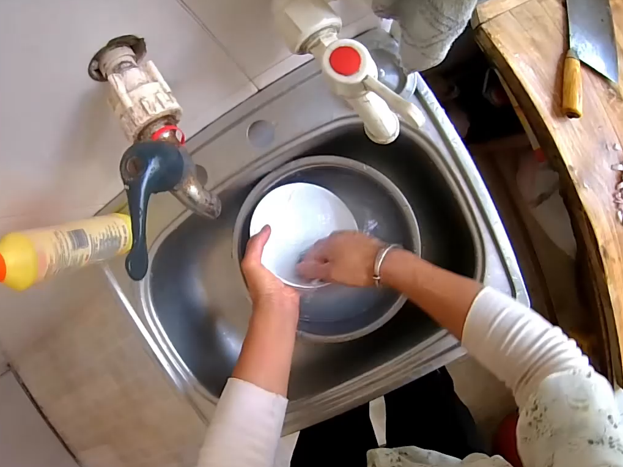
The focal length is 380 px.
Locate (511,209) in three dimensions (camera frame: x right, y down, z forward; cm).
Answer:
(60.8, -8.8, 103.4)

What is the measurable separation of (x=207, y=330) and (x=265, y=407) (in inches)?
8.65

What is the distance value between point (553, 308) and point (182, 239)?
44.40 inches

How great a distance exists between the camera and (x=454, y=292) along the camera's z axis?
363 millimetres

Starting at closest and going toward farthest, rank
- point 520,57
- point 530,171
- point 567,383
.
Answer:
1. point 567,383
2. point 520,57
3. point 530,171

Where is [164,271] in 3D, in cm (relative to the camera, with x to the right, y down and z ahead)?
(-20.4, 5.0, 49.5)

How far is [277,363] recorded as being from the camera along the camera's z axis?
1.351ft

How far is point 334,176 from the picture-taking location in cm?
52.3

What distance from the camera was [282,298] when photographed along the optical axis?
457 millimetres

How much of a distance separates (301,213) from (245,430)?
0.320m

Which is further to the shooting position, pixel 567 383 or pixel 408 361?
pixel 408 361

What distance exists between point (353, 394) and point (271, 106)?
0.370 metres

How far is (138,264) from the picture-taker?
0.157 m

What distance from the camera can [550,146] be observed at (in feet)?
1.479

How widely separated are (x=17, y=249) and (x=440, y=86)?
104.6 centimetres

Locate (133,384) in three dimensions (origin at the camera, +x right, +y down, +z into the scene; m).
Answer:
(-0.701, 0.595, 1.296)

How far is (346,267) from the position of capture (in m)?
0.431

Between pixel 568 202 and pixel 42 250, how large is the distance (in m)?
0.671

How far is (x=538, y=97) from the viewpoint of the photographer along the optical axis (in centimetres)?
42.6

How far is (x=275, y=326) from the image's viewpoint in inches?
17.11

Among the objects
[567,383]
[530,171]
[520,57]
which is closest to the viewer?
[567,383]

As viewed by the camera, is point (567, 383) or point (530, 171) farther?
point (530, 171)
